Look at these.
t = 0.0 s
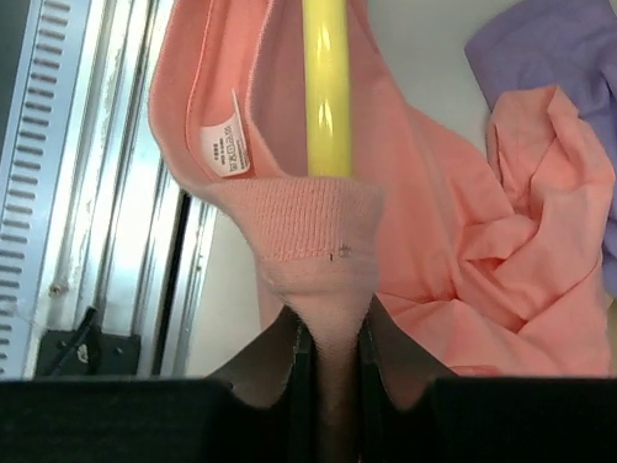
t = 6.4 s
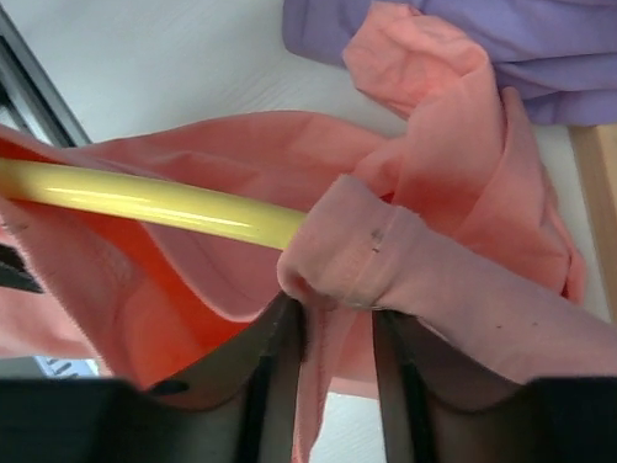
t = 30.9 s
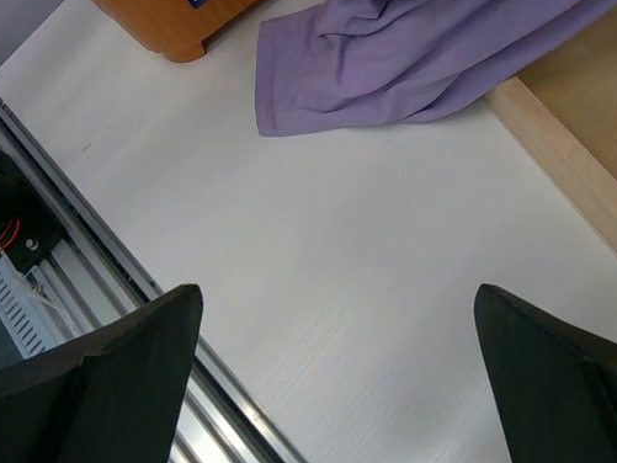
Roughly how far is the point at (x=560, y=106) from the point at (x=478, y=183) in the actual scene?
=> approximately 0.097 m
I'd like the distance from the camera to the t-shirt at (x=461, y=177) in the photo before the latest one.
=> approximately 0.316 m
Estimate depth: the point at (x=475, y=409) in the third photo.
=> approximately 0.349 m
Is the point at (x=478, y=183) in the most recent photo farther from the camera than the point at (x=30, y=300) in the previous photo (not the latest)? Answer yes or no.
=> yes
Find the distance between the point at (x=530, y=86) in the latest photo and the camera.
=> approximately 0.419 m
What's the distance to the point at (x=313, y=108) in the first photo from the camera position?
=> approximately 0.119 m
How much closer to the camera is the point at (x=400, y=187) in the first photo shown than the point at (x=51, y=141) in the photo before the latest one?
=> 0.058 m
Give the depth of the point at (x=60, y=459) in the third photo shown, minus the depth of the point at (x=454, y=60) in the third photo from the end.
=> -0.342 m
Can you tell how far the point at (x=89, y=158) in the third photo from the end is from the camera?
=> approximately 0.379 m
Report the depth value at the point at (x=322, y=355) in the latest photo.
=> approximately 0.409 m
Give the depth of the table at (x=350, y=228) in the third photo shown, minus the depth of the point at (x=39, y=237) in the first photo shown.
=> 0.066 m
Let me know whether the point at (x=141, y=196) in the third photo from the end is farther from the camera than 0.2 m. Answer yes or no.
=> yes
